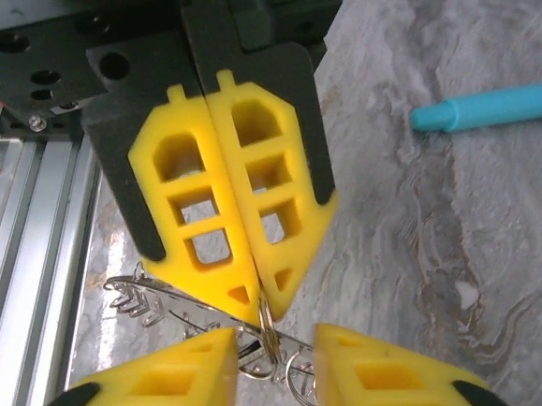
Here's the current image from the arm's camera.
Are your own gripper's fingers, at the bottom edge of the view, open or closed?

Open.

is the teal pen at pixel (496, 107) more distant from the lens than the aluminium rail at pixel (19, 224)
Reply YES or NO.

YES

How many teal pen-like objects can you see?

Just one.

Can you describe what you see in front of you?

I see a gripper with yellow fingers on black mounts over a grey, marble-patterned surface, with shiny curled wire at its tips. A teal pen-like object lies to the right, and a silvery metal rail runs along the left. The tips of my own yellow fingers show at the bottom edge.

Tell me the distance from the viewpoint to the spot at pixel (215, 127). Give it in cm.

around 8.4 cm

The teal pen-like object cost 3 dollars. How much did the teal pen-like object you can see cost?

3 dollars.

